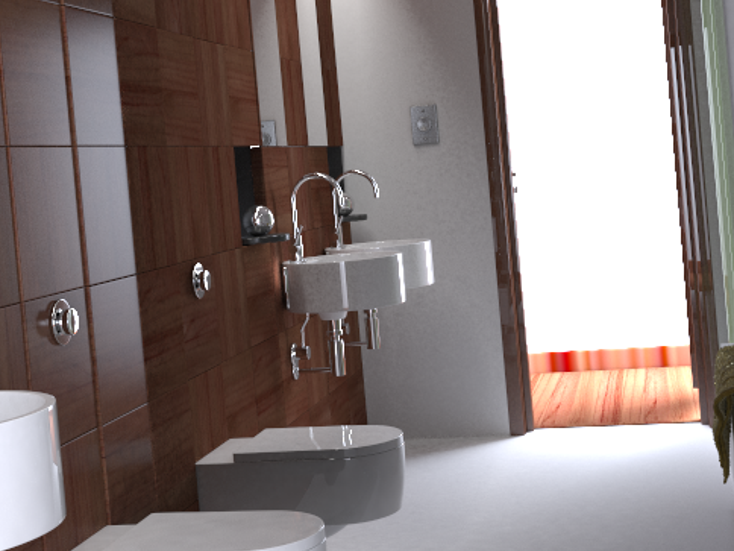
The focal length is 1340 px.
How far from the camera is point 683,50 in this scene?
9.85 feet

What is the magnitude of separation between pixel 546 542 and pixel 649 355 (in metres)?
0.50

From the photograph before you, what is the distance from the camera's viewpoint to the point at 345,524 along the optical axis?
326 centimetres

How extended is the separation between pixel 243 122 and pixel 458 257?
0.61 meters

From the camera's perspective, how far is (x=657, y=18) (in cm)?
301

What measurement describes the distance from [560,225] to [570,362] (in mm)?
314

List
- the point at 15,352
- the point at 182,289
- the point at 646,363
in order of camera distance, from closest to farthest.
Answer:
the point at 15,352 → the point at 646,363 → the point at 182,289

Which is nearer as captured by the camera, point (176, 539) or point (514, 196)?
point (176, 539)

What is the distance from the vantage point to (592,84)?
10.0 ft

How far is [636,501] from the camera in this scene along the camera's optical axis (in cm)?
312

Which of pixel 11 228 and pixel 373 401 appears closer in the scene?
pixel 11 228

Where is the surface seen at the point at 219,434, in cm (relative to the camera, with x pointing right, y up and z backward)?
(-36, -39, -331)

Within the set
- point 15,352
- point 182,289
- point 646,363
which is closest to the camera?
point 15,352

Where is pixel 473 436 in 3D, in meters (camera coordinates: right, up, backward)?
(0.25, -0.37, -3.18)

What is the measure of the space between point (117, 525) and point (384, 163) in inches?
40.6

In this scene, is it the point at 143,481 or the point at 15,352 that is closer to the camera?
the point at 15,352

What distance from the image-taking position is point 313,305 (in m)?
3.23

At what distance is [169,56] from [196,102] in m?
0.13

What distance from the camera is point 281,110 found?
3199 mm

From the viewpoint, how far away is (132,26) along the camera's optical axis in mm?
3255

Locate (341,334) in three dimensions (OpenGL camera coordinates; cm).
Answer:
(-6, -14, -322)

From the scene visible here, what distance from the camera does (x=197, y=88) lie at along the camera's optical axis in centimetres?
324

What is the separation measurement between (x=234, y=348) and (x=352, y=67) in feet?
2.42
